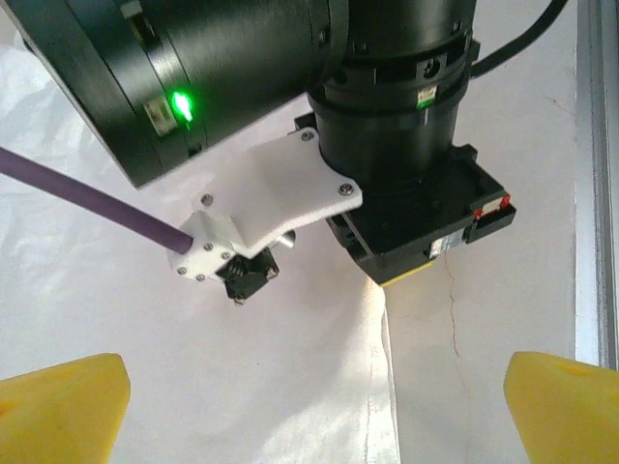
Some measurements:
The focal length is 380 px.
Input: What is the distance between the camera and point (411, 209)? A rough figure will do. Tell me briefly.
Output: It's 148mm away.
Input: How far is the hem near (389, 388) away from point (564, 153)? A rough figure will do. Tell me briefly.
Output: ~196mm
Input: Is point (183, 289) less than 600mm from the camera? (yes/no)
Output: yes
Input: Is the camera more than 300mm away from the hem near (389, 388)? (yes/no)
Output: no
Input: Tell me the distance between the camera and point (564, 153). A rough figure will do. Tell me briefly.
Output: Roughly 255mm.
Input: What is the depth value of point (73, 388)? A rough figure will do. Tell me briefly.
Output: Close to 76mm.
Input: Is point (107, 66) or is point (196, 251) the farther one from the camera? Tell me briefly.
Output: Probably point (196, 251).
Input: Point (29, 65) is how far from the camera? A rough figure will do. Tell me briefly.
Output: I'd say 457mm.
